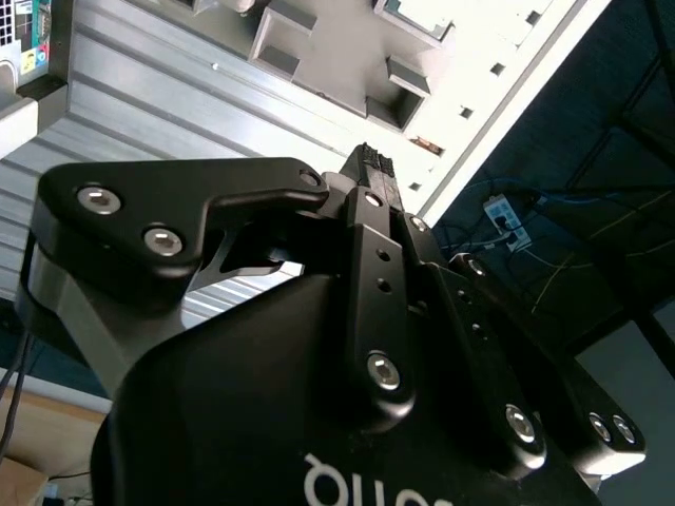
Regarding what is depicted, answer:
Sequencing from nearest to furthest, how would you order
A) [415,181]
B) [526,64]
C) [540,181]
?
[526,64]
[415,181]
[540,181]

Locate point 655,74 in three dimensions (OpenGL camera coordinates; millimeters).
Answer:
(830, 460, -1071)

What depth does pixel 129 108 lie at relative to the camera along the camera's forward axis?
0.359 meters

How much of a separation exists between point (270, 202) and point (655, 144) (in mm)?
1243

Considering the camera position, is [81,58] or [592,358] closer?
[81,58]

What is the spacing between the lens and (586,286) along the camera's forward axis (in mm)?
1519

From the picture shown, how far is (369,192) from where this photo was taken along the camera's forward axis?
13.1cm

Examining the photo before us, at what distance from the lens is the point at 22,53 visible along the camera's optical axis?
11.38 inches

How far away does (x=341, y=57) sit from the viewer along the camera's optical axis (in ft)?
1.050

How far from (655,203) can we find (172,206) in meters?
1.606

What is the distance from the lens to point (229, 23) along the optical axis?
312 mm

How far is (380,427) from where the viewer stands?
0.219 ft

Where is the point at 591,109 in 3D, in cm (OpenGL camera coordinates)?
(70.3, 39.2, -113.6)

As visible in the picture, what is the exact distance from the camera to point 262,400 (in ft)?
0.208

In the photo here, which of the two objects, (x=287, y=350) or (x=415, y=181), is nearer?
(x=287, y=350)

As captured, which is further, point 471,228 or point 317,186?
point 471,228

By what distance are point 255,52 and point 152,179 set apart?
23.2 cm

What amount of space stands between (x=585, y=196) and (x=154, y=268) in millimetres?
1364

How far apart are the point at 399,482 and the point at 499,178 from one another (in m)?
1.350

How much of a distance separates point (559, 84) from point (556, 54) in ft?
3.097

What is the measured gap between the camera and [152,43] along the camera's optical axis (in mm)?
325

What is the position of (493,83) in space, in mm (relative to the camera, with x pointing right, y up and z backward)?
(126, 134, -332)

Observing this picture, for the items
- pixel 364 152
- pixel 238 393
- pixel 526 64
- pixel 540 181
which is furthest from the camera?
pixel 540 181
